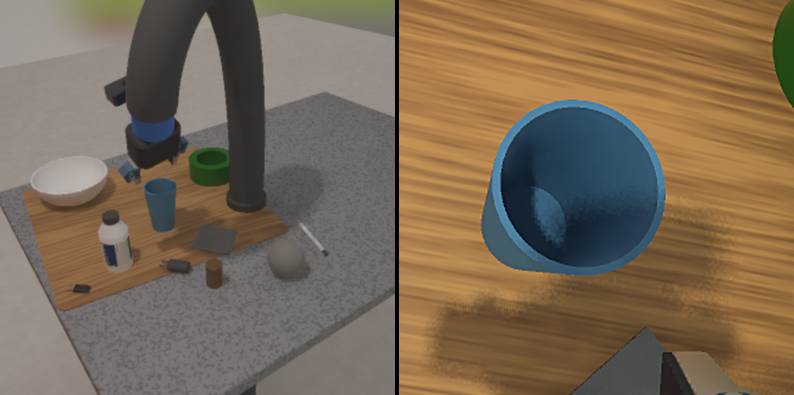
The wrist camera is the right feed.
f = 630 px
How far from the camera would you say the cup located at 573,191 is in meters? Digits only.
0.309
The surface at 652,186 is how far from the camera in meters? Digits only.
0.247
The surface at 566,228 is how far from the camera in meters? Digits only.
0.326
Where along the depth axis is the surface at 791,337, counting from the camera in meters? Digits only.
0.360
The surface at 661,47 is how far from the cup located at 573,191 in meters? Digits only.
0.115
